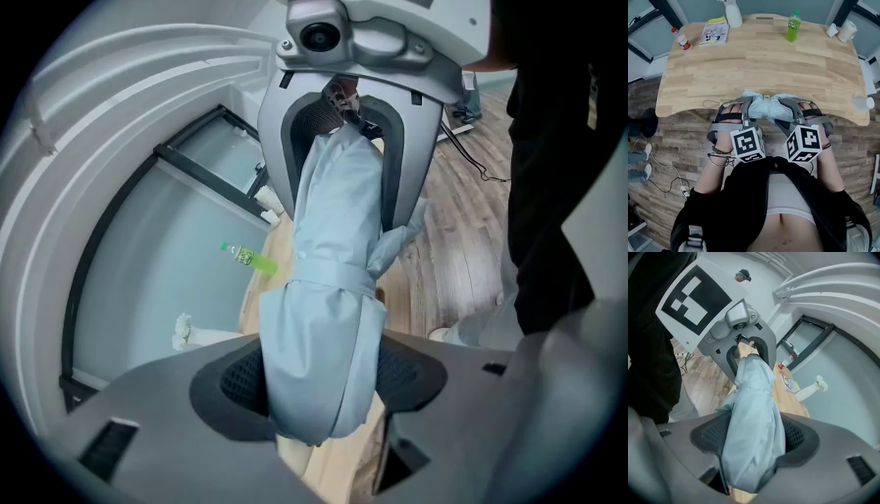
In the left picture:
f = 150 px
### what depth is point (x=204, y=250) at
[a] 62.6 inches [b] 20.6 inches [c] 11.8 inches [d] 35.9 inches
d

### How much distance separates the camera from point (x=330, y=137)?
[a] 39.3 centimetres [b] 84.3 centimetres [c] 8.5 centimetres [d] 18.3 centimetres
c

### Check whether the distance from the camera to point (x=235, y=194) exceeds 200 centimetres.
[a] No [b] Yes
a

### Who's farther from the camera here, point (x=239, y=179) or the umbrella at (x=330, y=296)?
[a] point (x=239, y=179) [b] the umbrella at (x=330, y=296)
a

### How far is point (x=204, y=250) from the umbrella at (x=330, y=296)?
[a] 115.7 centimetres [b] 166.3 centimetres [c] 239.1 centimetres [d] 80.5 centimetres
a

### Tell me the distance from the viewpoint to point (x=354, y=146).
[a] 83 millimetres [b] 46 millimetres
a

